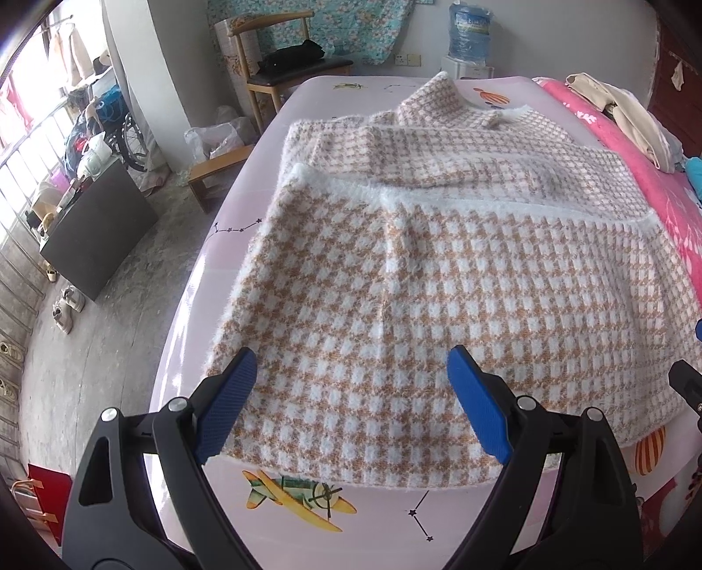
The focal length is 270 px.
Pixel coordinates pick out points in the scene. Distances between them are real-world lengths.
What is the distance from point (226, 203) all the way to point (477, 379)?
28.1cm

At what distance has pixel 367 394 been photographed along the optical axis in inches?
5.03

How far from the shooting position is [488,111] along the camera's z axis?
0.294 meters

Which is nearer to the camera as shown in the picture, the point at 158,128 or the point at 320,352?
the point at 320,352

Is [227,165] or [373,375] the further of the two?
[227,165]

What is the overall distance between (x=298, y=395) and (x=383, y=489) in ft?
0.252

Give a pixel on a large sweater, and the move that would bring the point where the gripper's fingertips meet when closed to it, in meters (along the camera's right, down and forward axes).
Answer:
[460,271], offset (0.064, -0.040, 0.022)

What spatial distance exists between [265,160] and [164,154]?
4.768 feet

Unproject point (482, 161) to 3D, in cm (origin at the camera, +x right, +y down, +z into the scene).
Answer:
(11.5, -10.6, 20.5)

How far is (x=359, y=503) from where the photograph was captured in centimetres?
11.7

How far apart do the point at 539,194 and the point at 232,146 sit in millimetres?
1322

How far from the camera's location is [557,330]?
0.120 m

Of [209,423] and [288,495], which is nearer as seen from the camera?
[209,423]

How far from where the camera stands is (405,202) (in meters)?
0.169

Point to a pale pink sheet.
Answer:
[306,522]

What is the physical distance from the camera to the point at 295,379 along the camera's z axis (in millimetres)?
137

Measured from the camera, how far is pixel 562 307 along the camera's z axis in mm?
126

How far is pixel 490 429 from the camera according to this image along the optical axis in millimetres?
68

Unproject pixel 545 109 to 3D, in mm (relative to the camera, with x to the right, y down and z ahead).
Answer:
(377, -335, 346)
